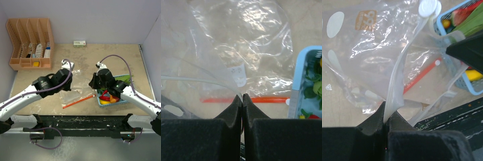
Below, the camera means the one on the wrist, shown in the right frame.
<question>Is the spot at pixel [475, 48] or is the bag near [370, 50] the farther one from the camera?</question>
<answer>bag near [370, 50]</answer>
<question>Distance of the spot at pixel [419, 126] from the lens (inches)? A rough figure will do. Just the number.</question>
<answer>15</answer>
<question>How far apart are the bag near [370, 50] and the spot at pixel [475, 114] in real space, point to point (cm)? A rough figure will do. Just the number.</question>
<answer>37</answer>
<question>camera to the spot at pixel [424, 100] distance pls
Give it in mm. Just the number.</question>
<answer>386</answer>
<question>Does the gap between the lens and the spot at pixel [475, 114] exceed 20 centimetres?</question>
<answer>yes</answer>
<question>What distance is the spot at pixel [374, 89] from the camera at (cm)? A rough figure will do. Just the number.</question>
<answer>34</answer>
